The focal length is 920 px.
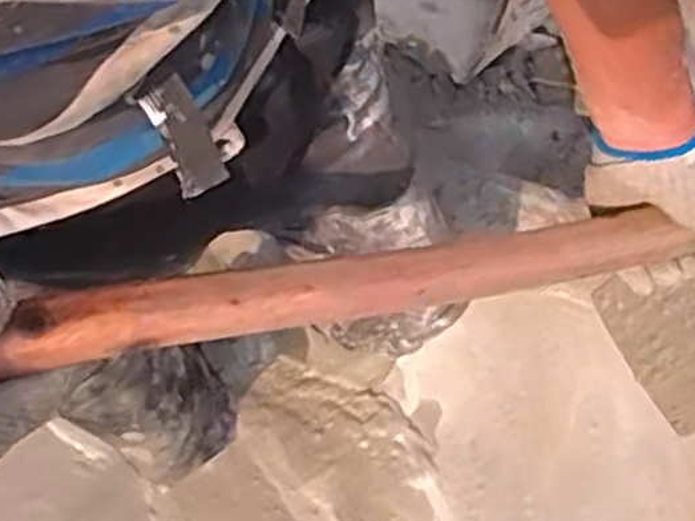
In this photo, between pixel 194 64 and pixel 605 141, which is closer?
pixel 194 64

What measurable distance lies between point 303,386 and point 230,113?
665 millimetres

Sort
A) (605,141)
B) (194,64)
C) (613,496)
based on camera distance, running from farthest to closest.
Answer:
1. (613,496)
2. (605,141)
3. (194,64)

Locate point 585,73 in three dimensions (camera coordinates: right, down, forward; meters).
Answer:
(0.138, -0.108, 0.520)

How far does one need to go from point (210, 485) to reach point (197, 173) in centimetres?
72.7

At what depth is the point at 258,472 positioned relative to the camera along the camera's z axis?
113.3 cm

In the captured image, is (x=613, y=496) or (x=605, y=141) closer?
(x=605, y=141)

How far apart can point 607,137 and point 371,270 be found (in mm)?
174

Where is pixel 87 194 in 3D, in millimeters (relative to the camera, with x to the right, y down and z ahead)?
(-150, -39, 541)

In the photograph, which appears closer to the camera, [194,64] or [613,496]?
[194,64]

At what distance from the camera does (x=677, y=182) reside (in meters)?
0.556

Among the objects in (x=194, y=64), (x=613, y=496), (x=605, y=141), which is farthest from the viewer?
(x=613, y=496)

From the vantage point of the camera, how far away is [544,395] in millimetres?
1137

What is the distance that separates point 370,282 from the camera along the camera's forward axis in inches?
19.97

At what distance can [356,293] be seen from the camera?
50.4 cm

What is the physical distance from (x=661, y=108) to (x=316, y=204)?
26.2cm

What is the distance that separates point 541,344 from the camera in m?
1.161

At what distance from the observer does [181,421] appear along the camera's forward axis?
801 mm

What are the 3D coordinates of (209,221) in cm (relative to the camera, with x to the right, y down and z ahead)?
(-9.2, -2.7, 62.6)

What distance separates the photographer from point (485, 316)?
1.181 meters

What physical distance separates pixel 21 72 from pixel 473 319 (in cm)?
86.1

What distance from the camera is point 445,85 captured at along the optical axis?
1526 mm

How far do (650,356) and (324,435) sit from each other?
17.91 inches
